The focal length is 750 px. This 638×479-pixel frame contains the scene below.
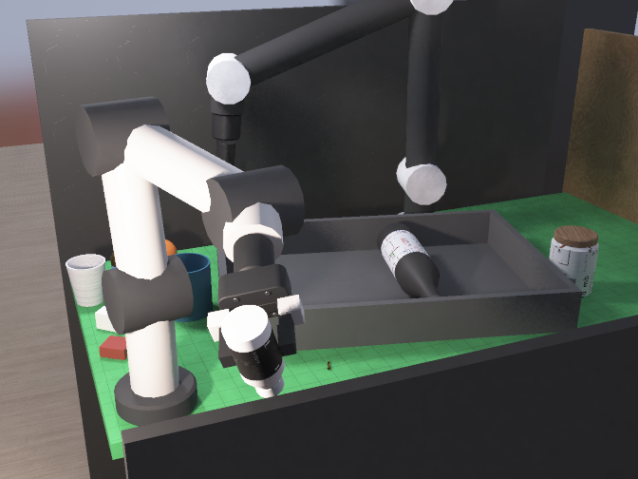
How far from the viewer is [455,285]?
1.447 metres

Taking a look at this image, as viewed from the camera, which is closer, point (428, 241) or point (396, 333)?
point (396, 333)

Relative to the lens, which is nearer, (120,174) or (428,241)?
(120,174)

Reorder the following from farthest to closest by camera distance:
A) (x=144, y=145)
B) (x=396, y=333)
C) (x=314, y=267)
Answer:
(x=314, y=267)
(x=396, y=333)
(x=144, y=145)

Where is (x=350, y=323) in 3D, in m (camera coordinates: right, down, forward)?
(0.052, 0.137, 1.221)

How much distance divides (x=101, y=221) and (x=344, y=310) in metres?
0.685

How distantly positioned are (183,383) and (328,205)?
84.8 centimetres

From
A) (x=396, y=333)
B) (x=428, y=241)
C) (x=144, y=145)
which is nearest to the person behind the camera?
(x=144, y=145)

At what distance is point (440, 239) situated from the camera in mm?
1623

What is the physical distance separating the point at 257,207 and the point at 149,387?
339 mm

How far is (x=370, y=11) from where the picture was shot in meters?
1.474

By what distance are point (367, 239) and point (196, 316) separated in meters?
0.449

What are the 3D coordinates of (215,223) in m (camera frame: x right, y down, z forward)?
(-0.124, -0.019, 0.894)

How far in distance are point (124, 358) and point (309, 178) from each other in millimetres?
747

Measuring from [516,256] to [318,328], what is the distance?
0.491 meters

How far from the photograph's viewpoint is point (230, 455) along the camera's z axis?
687 millimetres

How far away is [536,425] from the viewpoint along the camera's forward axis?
83.5 cm

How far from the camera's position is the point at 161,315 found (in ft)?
3.247

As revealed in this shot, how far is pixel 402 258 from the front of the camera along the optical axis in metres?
1.404

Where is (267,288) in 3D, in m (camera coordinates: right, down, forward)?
(-0.054, 0.051, 0.777)

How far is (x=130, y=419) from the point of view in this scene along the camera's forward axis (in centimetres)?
103.0

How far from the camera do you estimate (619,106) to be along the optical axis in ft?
5.763
